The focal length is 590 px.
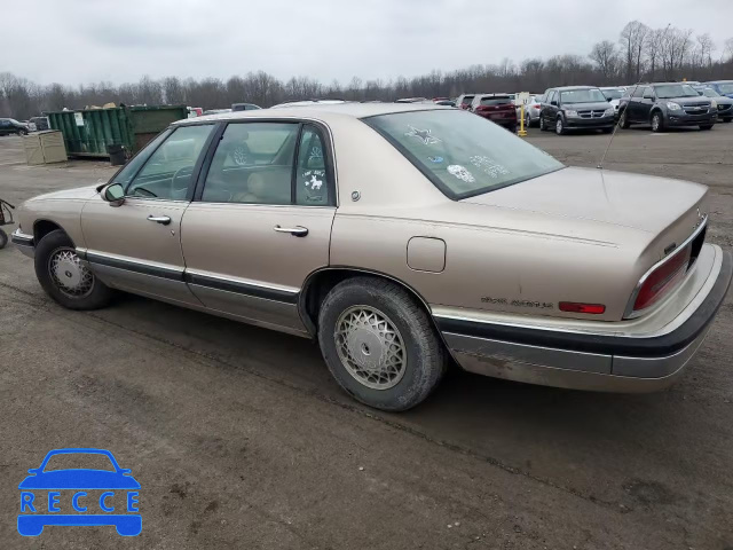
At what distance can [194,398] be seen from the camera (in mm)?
3439

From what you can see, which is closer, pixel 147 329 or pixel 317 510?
pixel 317 510

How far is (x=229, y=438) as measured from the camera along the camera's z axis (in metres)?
3.02

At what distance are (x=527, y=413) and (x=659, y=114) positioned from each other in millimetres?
18818

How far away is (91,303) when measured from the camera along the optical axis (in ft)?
15.8

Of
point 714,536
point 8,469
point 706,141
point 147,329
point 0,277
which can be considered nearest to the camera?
point 714,536

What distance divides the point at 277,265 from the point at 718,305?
2.22 m

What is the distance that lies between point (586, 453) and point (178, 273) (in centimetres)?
264

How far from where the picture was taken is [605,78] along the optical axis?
65.1 meters

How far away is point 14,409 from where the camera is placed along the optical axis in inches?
133

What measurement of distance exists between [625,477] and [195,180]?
2916 mm

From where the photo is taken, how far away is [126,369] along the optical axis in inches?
151

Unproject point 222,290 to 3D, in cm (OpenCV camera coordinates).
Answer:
(-88, 9, 361)

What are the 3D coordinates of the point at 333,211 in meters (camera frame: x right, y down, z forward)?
(-0.17, -0.33, 3.05)

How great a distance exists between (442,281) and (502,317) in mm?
310

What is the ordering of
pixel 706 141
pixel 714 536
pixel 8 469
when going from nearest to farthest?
1. pixel 714 536
2. pixel 8 469
3. pixel 706 141

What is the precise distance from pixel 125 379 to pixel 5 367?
94cm

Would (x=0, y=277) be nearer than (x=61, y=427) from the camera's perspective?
No

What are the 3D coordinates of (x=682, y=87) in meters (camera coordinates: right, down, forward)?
(10.09, -5.99, 18.86)

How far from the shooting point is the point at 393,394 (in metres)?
3.09

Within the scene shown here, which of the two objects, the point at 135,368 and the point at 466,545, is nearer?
the point at 466,545

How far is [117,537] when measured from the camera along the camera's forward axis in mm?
2393

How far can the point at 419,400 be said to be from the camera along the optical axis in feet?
9.92
